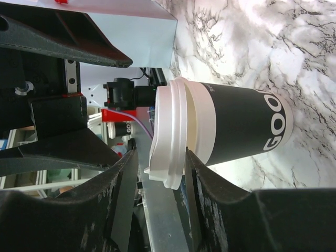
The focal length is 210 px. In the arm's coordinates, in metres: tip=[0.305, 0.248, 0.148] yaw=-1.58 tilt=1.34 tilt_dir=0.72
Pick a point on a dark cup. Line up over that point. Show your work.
Dark cup: at (236, 123)
Going straight down, the gripper lands at: (211, 150)
Error right in the image ≈ 0.003 m
Error up in the image ≈ 0.021 m
Image right, in the arm's axes = (cos(yaw), sin(yaw)) = (cos(-1.58), sin(-1.58)) = (-0.009, -1.000)
Image up, in the arm's axes = (-sin(yaw), cos(yaw)) = (1.000, -0.009)
Move = error right * image right + error up * image up = 0.003 * (-0.009, -1.000) + 0.021 * (1.000, -0.009) = (0.021, -0.003) m
Goal = tip + move = (0.305, 0.248) + (0.021, -0.003) = (0.326, 0.245) m
Length of the move = sqrt(0.021^2 + (-0.003)^2) = 0.021 m
Lined up to begin with (within 0.02 m)? 0.021 >= 0.02, so no
